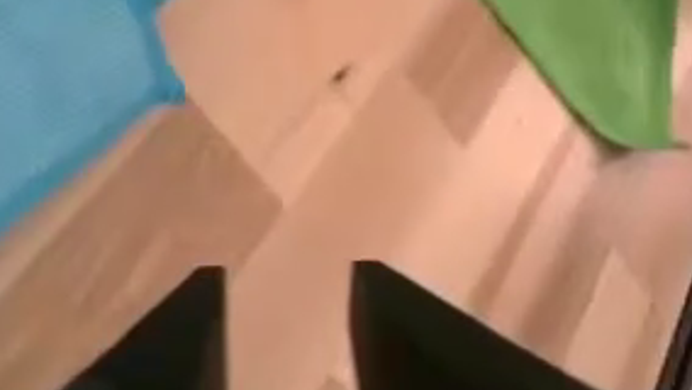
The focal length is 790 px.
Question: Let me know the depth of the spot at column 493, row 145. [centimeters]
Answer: 30.7 centimeters

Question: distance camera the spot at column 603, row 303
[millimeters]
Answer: 339 millimeters

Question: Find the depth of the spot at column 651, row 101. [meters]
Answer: 0.368 meters

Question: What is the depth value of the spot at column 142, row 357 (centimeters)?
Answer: 7.4 centimeters

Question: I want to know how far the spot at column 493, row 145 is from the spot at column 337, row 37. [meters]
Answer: 0.080 meters

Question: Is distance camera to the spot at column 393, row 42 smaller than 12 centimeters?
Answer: no

